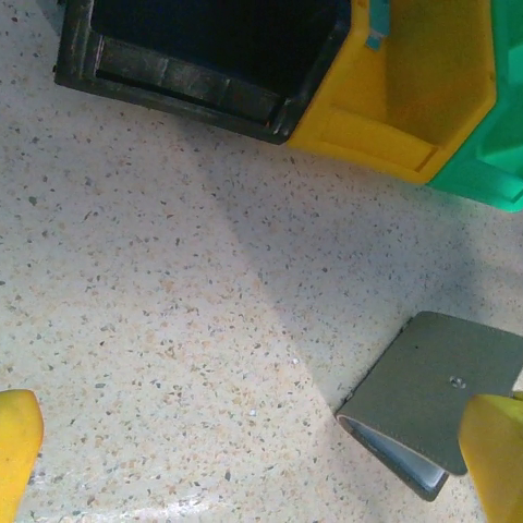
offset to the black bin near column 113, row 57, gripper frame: 5.8cm left, then 6.9cm up, then 13.0cm forward
